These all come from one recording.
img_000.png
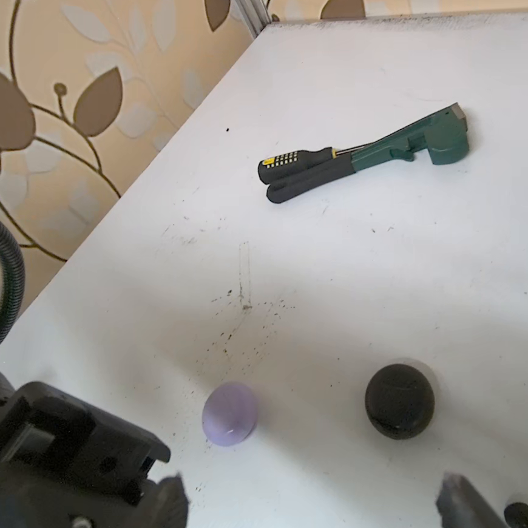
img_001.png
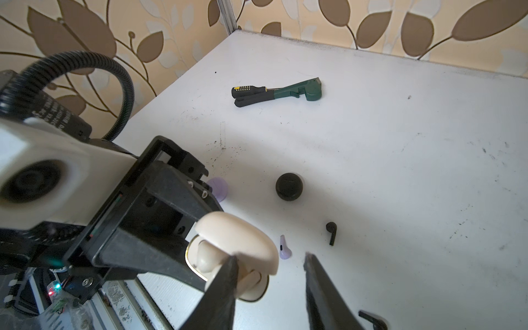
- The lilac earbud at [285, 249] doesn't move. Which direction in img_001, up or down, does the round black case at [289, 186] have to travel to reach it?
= down
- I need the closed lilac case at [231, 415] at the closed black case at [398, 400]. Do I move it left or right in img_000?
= right
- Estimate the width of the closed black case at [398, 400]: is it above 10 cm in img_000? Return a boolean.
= False
